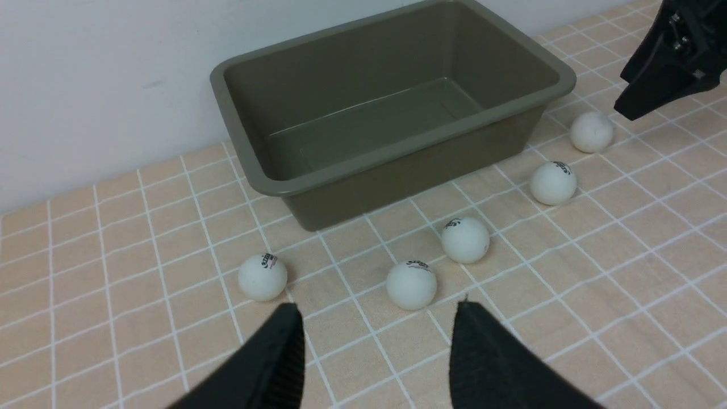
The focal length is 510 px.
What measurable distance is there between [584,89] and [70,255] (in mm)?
583

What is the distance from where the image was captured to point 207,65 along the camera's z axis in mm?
538

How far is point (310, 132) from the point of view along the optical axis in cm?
59.3

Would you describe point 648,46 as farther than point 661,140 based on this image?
No

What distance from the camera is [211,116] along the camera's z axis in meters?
0.58

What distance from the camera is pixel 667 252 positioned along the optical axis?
1.454 ft

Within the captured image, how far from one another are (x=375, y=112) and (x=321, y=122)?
0.07m

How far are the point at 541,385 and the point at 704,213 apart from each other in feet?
1.57

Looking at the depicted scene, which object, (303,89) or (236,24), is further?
(303,89)

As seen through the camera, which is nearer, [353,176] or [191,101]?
[353,176]

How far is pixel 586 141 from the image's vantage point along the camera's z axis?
515 millimetres

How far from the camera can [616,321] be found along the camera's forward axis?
40.2 centimetres

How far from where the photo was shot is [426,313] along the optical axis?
1.380 feet

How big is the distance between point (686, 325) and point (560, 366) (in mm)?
108

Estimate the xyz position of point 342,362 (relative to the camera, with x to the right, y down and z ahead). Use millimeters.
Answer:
(-18, 118, 397)

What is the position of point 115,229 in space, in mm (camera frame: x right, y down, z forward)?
(-251, 19, 515)

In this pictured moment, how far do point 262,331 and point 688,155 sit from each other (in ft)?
1.80

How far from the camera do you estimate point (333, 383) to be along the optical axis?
0.39 metres

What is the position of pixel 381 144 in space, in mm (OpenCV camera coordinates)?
(18, -74, 567)

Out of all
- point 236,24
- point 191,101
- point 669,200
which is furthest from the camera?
point 191,101

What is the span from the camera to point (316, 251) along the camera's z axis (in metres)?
0.47

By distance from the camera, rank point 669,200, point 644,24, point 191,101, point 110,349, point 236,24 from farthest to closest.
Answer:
point 644,24, point 191,101, point 236,24, point 669,200, point 110,349

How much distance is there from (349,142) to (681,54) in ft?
1.05
